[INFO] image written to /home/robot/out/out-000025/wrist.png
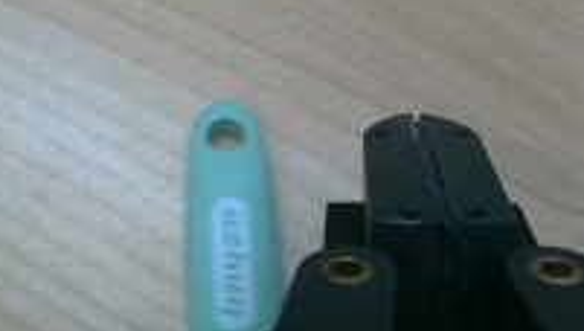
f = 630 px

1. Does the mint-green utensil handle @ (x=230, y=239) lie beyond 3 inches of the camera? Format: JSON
{"estimate": true}
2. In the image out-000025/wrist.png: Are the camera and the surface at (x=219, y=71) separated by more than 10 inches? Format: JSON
{"estimate": false}
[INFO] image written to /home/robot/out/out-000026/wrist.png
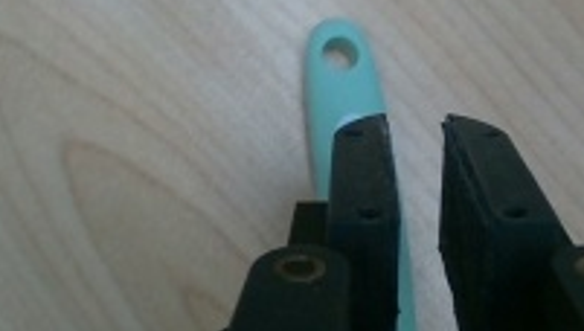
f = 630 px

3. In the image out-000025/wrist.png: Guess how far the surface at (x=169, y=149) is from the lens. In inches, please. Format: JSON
{"estimate_in": 5}
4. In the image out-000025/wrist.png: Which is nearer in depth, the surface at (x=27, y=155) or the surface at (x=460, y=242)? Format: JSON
{"estimate": "surface at (x=460, y=242)"}
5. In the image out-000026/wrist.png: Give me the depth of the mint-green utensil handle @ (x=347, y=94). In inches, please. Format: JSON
{"estimate_in": 5}
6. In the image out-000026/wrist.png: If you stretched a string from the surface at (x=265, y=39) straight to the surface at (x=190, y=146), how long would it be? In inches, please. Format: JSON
{"estimate_in": 1}
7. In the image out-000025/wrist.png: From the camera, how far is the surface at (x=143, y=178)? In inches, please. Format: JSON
{"estimate_in": 5}
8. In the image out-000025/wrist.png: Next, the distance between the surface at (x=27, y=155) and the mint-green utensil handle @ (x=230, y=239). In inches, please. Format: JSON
{"estimate_in": 2}
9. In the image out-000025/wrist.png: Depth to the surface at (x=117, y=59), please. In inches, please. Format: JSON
{"estimate_in": 6}
